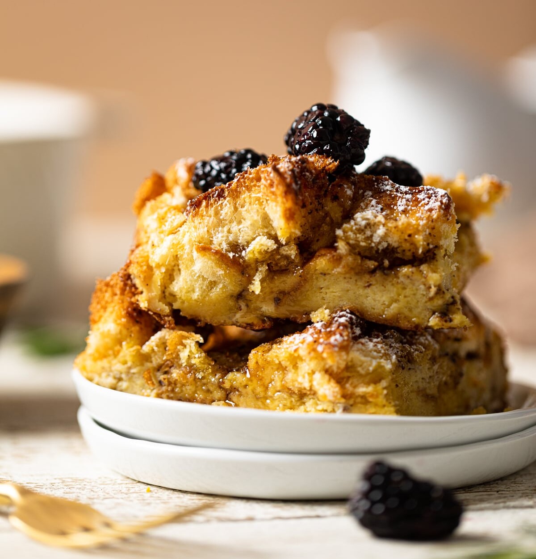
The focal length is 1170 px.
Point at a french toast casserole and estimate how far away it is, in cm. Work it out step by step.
Pixel: (303, 285)
Opposite edges: (95, 292), (484, 262)
Apparent size = √((484 − 95)² + (292 − 262)²) = 390 px
True size ≈ 10.6 cm
Distance from the camera = focal length × true size ÷ apparent size = 1170 × 10.6 ÷ 390 = 31.8 cm
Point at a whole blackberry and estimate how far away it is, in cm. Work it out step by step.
Pixel: (404, 505)
Opposite edges: (356, 492), (458, 521)
Apparent size = √((458 − 356)² + (521 − 492)²) = 106 px
True size ≈ 2.5 cm
Distance from the camera = focal length × true size ÷ apparent size = 1170 × 2.5 ÷ 106 = 27.6 cm
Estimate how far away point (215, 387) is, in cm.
31.8
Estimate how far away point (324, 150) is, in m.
0.320
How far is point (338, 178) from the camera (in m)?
0.320
